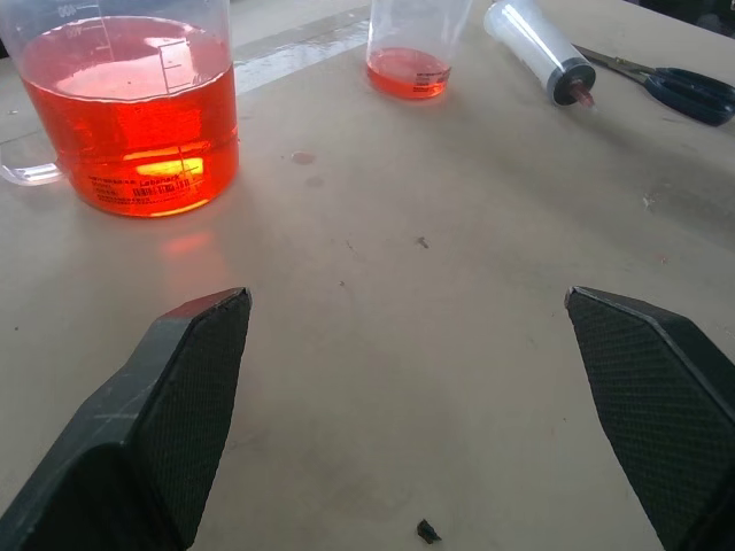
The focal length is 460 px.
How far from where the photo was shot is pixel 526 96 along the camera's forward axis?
318 mm

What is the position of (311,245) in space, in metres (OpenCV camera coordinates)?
(-0.025, -0.015, 0.198)

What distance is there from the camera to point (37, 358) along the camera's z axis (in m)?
0.15

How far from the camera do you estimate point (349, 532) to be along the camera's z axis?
0.13 meters

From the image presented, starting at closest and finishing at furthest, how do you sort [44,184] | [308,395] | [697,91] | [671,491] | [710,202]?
[671,491]
[308,395]
[44,184]
[710,202]
[697,91]

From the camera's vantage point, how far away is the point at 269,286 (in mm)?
180

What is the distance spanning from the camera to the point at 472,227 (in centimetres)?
22.1

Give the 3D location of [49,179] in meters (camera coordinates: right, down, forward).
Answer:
(-0.141, -0.045, 0.202)

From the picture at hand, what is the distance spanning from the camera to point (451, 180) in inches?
9.62

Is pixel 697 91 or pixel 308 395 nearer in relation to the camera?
pixel 308 395

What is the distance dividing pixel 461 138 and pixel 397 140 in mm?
40

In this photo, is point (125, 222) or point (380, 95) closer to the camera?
point (125, 222)

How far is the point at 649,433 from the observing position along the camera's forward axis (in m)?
0.07

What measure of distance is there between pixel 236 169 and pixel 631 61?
352 mm

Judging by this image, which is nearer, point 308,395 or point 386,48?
point 308,395

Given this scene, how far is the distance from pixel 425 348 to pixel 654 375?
0.10 metres

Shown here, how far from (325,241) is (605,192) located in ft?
0.54

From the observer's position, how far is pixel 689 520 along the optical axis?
0.07 meters

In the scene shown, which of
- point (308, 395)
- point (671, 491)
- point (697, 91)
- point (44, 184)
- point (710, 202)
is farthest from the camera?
point (697, 91)

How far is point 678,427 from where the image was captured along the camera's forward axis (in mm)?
67

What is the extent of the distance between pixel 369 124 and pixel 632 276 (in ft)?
0.53

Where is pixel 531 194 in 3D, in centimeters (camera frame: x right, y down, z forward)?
(8.5, -4.6, 24.6)

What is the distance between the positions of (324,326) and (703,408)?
124mm
